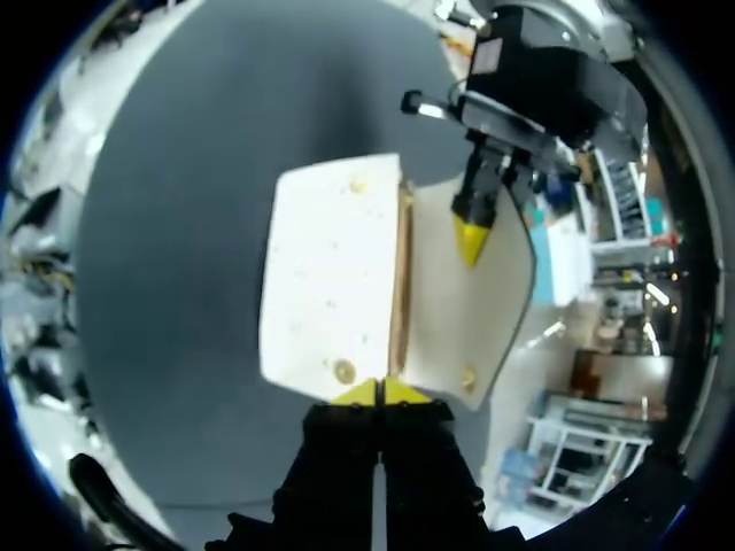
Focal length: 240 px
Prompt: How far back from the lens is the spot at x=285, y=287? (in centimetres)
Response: 21 cm

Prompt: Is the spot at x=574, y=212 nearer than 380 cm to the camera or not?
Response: Yes

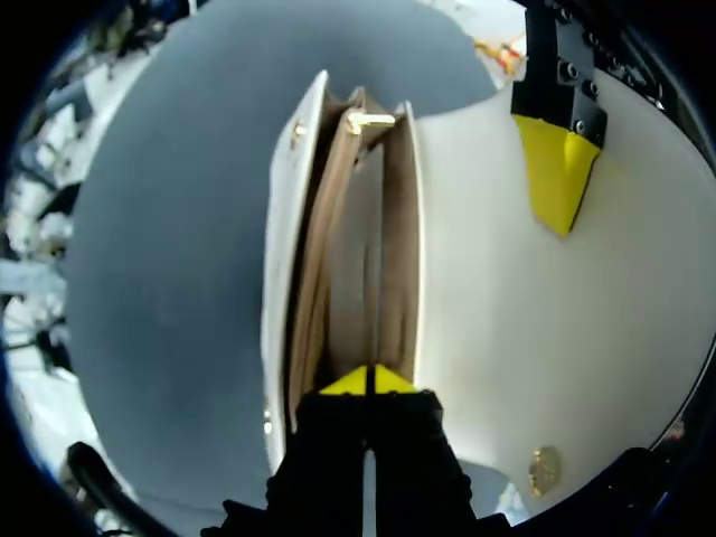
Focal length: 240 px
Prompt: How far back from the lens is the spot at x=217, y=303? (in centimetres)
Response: 17 cm

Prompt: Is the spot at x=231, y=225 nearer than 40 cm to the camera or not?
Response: Yes

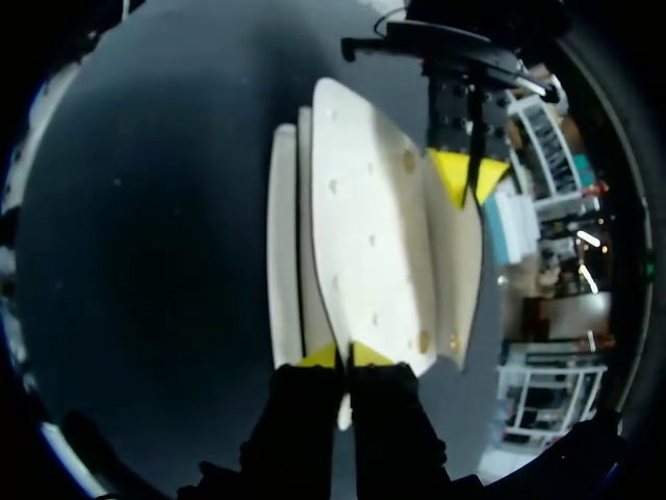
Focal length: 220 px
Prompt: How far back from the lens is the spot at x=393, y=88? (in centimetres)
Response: 27 cm

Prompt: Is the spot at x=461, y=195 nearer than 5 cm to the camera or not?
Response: No

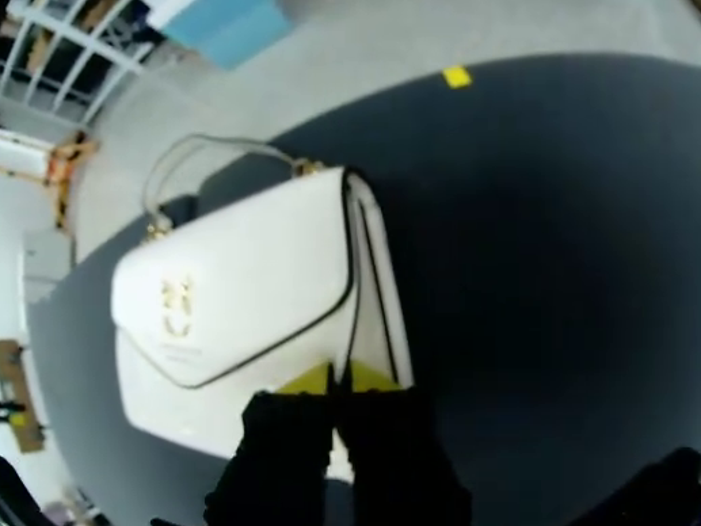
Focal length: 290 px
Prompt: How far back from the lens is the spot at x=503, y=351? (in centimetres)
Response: 14 cm

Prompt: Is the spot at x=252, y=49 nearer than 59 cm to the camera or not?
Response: No

